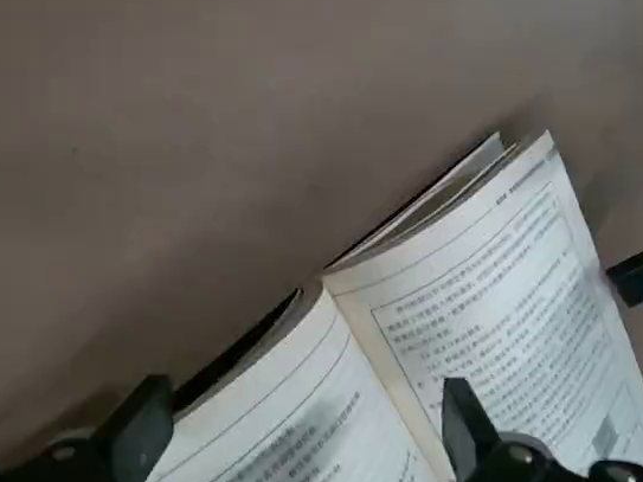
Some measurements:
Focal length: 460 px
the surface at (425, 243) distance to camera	21.1 centimetres.
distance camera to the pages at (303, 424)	16.3 centimetres.
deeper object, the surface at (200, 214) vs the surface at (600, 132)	The surface at (600, 132).
